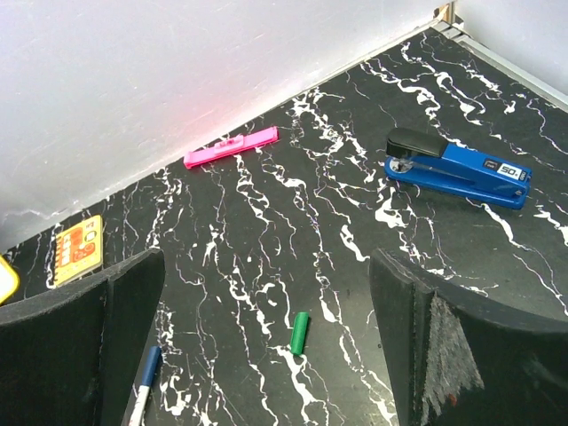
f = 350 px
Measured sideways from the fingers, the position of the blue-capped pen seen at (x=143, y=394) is 14.2 cm left.
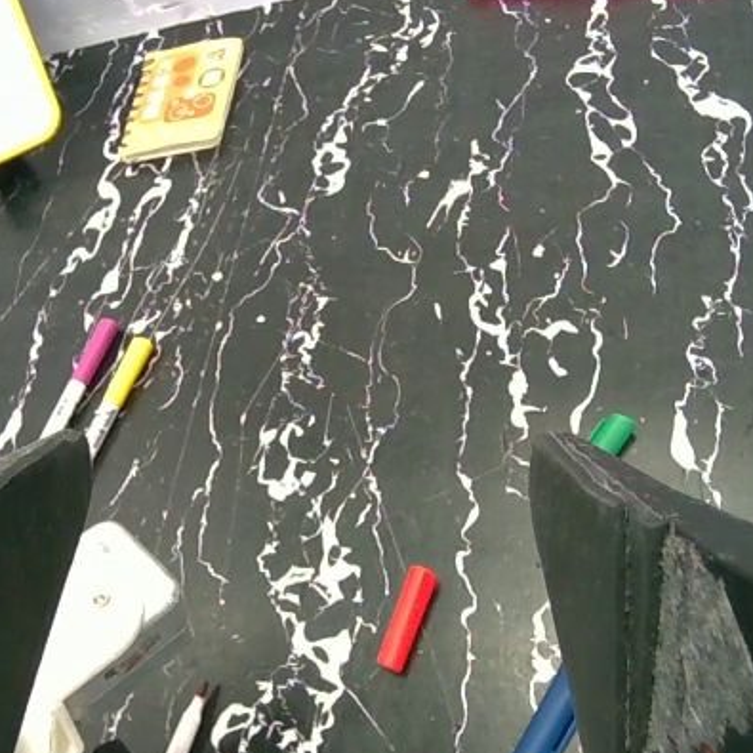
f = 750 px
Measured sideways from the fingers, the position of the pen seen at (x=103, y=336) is 13.4 cm left.
